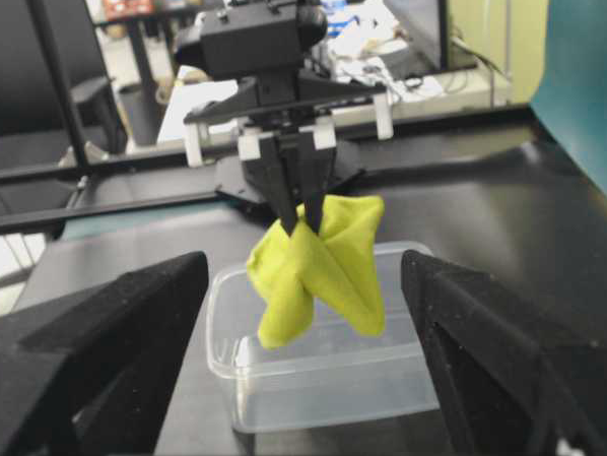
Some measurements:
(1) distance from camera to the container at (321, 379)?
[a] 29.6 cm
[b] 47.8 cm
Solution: [b]
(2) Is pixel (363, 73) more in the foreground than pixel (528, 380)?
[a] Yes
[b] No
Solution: [b]
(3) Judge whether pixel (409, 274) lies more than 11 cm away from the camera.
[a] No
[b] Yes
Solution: [b]
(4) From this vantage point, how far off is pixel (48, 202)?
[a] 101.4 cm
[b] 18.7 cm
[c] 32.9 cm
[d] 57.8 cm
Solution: [a]
